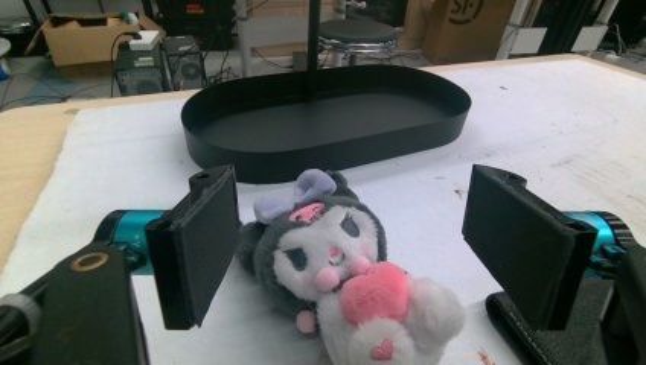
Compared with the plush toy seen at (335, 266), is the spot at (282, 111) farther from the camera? yes
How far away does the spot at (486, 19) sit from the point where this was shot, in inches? About 94.6 inches.
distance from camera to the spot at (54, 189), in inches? 9.8 inches or so.
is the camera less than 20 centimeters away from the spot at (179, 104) no
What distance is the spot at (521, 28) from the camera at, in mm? It's 2020 millimeters away.
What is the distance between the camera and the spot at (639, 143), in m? Close to 0.351 meters.
